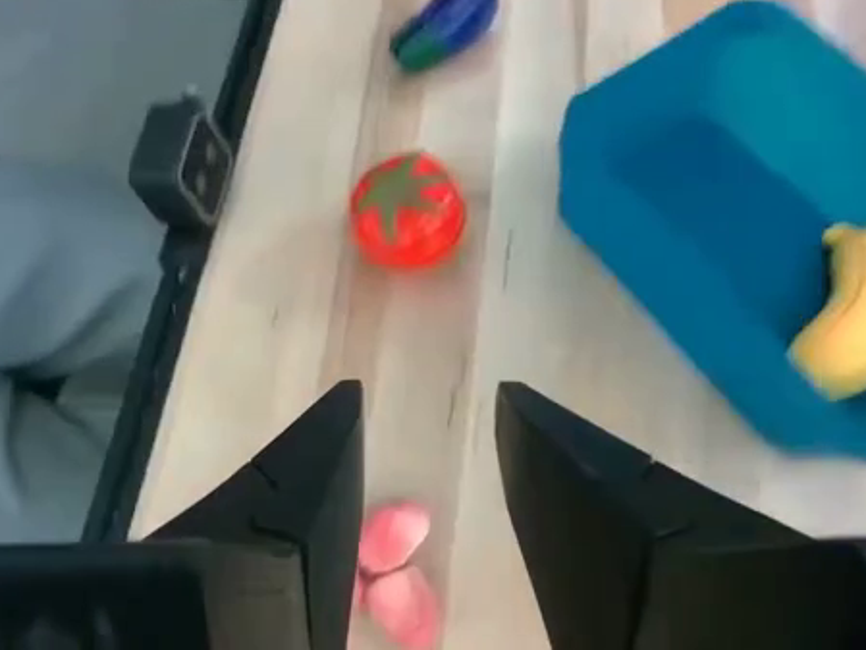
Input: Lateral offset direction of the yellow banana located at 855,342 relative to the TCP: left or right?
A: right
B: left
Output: A
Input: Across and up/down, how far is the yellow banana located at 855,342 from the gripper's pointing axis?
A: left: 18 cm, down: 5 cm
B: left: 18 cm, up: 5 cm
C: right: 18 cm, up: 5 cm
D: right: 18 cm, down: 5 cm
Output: D
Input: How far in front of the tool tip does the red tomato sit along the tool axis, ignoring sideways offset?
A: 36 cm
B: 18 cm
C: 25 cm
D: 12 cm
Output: B
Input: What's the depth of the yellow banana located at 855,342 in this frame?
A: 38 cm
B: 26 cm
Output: B
